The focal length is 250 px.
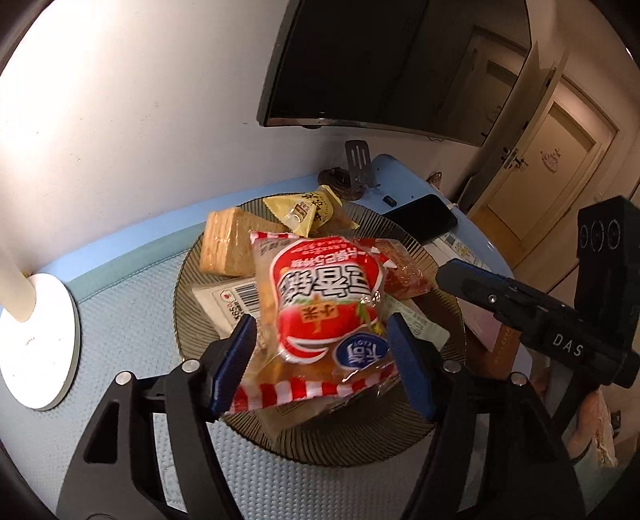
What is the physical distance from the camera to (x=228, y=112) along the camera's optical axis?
0.843ft

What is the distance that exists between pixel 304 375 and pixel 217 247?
0.429ft

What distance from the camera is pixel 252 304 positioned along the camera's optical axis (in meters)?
0.163

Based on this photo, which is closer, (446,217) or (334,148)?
(446,217)

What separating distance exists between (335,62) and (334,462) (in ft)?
1.022

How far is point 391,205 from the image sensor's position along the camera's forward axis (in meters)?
0.473

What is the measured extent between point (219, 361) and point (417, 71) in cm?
36.6

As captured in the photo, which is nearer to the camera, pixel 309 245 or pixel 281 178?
pixel 309 245

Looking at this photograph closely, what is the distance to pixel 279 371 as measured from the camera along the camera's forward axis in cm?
10.8

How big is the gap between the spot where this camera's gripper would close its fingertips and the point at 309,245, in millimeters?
44

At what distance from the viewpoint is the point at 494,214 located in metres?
2.861

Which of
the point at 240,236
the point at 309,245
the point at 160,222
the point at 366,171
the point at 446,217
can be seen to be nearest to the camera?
the point at 309,245

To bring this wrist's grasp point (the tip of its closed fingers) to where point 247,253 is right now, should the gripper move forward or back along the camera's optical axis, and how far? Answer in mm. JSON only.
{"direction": "forward", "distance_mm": 68}

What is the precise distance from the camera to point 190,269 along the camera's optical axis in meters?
0.175

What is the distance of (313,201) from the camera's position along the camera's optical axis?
0.232m

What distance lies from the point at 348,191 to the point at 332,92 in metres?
0.247

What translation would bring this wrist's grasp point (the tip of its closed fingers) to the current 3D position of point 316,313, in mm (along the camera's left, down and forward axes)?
(1, -7, -14)

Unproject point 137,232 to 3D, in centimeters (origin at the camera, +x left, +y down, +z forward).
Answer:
(23.9, -3.1, 25.7)

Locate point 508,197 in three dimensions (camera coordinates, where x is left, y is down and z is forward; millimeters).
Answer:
(-2505, -784, 2510)

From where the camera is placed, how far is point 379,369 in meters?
0.115

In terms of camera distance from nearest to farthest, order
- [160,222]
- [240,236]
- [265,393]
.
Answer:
[265,393], [240,236], [160,222]

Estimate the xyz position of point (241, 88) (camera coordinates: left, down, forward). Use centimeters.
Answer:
(9.6, -20.7, 24.1)

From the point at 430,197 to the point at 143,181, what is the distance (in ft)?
1.469

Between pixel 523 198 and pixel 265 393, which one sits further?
pixel 523 198

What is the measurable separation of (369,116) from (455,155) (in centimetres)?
98.0

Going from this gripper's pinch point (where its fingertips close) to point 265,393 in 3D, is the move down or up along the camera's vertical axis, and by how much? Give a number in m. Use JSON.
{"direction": "down", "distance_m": 0.030}

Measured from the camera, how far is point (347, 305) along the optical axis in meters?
0.120
